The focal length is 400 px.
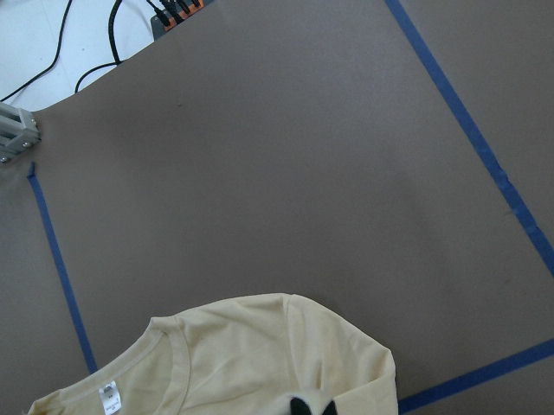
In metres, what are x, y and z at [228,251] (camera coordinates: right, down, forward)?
(-0.045, 0.040, 0.357)

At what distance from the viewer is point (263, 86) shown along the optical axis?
37.2 centimetres

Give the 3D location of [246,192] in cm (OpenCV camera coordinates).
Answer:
(-2.9, -1.3, 36.2)

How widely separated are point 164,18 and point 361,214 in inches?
14.79

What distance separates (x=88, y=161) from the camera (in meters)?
0.416

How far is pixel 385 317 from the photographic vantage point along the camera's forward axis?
31.5cm

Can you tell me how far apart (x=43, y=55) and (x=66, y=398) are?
48.0 centimetres

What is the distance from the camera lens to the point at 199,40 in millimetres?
399

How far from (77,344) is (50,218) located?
5.25 inches

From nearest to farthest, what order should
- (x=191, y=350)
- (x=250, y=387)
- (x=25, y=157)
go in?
(x=250, y=387), (x=191, y=350), (x=25, y=157)

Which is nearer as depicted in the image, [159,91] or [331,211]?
[331,211]

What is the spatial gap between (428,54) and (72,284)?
0.396m

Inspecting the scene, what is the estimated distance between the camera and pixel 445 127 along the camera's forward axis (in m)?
0.322

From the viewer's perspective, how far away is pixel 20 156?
44.2 centimetres

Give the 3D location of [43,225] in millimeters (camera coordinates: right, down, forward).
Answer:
(-247, 20, 421)

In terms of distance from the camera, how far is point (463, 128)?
0.318 meters

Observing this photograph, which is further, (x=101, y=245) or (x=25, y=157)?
(x=25, y=157)

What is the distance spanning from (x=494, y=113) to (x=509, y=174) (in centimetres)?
4.9

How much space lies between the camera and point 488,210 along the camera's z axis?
0.305 meters

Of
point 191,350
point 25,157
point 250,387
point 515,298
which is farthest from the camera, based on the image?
point 25,157

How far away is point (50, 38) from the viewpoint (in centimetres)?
59.2

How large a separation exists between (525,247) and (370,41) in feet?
0.685

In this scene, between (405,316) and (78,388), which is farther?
(78,388)
